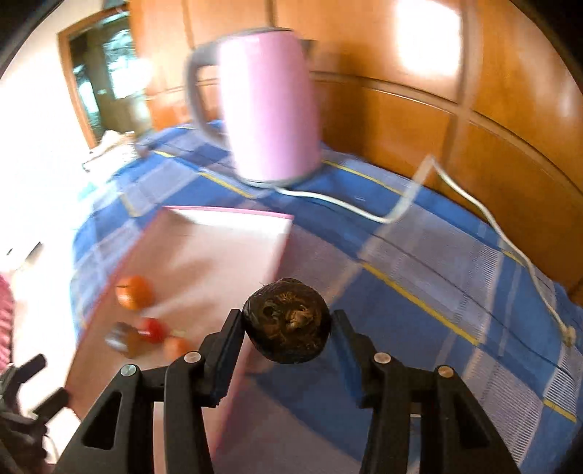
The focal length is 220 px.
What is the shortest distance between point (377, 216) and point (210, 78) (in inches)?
26.30

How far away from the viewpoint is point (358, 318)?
0.196 m

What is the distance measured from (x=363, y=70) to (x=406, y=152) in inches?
6.42

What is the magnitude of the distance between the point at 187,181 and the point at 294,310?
385 mm

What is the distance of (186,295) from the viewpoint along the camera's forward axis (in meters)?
0.220

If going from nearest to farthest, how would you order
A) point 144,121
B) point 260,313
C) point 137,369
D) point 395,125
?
point 137,369 < point 260,313 < point 395,125 < point 144,121

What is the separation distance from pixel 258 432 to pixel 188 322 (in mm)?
122

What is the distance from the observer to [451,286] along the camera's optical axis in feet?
0.671

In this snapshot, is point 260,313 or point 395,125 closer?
point 260,313

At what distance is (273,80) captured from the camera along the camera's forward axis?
219mm

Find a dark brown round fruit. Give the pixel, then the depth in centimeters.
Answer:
[288, 325], 9.8 centimeters

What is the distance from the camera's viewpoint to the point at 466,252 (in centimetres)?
22.9

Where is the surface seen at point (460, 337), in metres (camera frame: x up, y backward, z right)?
(-0.085, -0.168, 0.179)

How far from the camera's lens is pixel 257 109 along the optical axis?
24.8 centimetres

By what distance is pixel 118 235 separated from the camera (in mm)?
310

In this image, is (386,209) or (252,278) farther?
(386,209)

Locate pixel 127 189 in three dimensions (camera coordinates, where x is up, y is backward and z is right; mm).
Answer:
(158, -428, -384)

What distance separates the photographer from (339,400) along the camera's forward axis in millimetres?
151
